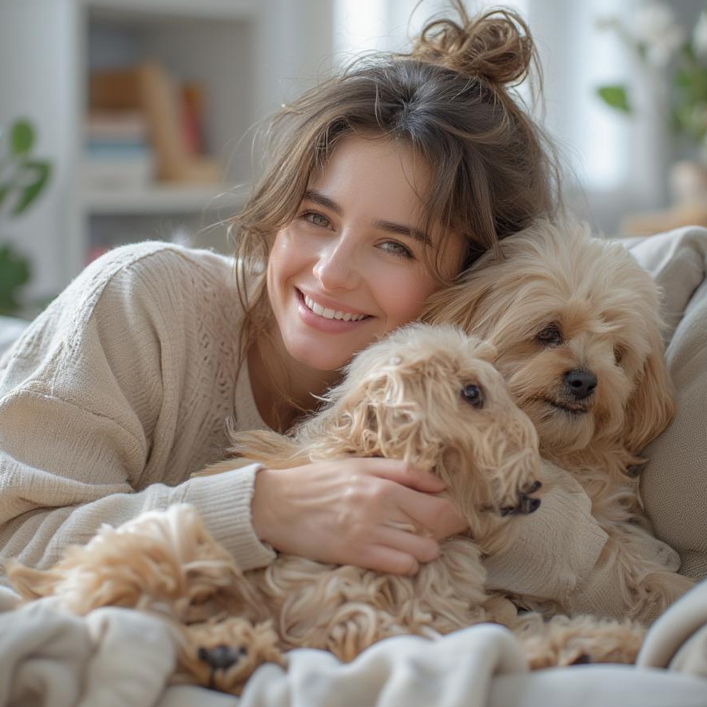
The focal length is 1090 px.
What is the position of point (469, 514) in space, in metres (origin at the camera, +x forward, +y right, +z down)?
(1.30, 0.14, 0.19)

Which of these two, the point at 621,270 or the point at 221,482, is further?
the point at 621,270

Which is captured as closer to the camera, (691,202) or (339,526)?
(339,526)

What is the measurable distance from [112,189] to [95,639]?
2886 millimetres

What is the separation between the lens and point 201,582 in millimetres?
1175

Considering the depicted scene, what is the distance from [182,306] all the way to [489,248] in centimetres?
49

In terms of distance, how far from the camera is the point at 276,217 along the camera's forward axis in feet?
5.45

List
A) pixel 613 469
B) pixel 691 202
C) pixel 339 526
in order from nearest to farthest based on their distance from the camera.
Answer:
pixel 339 526, pixel 613 469, pixel 691 202

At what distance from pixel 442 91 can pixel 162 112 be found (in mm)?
2472

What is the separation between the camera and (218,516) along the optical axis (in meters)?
1.28

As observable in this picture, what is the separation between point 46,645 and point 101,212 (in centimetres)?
311

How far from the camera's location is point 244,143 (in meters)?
4.27

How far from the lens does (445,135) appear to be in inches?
64.3

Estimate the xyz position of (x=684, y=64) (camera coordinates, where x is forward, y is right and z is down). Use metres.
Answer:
(4.64, 1.41, -1.23)

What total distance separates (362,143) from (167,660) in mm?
851

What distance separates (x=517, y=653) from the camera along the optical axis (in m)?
1.12

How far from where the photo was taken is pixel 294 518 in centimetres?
127

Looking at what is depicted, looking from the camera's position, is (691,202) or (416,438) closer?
(416,438)

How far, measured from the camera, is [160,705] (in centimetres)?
107

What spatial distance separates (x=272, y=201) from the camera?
1682mm

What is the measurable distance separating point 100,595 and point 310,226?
71cm

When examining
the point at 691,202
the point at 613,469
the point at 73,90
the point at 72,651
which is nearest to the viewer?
the point at 72,651

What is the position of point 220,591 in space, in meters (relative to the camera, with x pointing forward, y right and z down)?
(1.22, -0.15, 0.27)
